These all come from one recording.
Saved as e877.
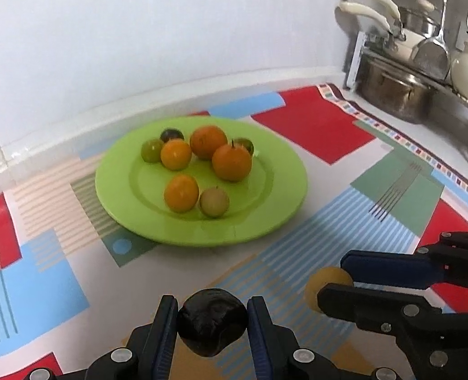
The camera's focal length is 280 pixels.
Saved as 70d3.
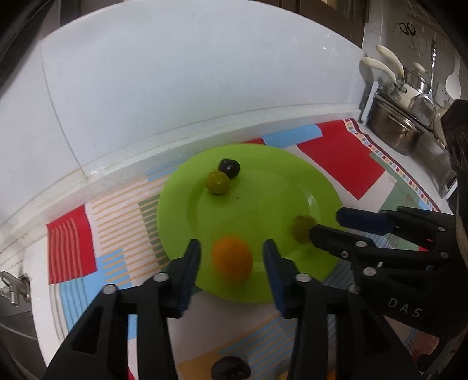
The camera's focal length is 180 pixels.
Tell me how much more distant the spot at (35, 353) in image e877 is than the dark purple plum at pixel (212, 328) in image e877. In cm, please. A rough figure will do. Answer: The spot at (35, 353) in image e877 sits 3 centimeters further back.
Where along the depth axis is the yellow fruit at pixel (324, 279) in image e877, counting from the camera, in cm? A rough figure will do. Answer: The depth is 13 centimeters.
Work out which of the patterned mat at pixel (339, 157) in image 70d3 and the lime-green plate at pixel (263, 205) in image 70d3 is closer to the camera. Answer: It looks like the lime-green plate is nearer.
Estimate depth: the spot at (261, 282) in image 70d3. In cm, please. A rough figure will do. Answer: About 14 centimeters.
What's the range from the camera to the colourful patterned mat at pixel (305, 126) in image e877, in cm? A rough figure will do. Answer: About 43 centimeters.
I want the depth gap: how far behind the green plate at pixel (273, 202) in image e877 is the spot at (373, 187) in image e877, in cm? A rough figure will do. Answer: That's about 6 centimeters.
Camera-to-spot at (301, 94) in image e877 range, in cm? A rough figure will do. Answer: Around 51 centimeters.
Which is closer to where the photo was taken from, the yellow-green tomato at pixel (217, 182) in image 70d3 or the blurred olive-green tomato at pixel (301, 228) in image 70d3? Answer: It's the blurred olive-green tomato.
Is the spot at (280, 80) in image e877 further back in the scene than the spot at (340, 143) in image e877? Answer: Yes.
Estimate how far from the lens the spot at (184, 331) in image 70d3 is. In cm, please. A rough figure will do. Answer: It's roughly 12 centimeters from the lens.
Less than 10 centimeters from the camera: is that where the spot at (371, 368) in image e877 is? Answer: No.
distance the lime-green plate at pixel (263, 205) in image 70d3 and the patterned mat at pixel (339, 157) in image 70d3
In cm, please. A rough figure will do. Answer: It's about 21 centimeters.
